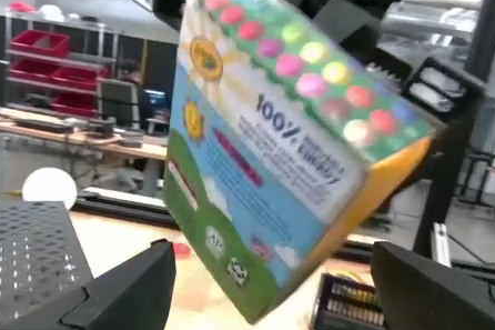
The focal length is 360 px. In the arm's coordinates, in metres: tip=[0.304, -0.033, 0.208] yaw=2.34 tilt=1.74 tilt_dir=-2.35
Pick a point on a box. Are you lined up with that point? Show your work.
Box: at (291, 145)
Spot straight below the gripper: (277, 260)
Gap right in the image: about -0.004 m
Gap up in the image: about -0.016 m (measured parallel to the ground, though from here the point appears above the landing spot)
Image right, in the arm's axes = (cos(yaw), sin(yaw)) = (cos(2.34), sin(2.34)) = (-0.696, 0.718)
Image up, in the arm's axes = (-sin(yaw), cos(yaw)) = (-0.718, -0.696)
Move = gap right * image right + gap up * image up = -0.004 * (-0.696, 0.718) + (-0.016) * (-0.718, -0.696) = (0.014, 0.008) m
Goal = tip + move = (0.304, -0.033) + (0.014, 0.008) = (0.318, -0.025) m
Length of the move = sqrt(0.014^2 + 0.008^2) = 0.016 m
Lined up (within 0.02 m)? 0.016 < 0.02, so yes
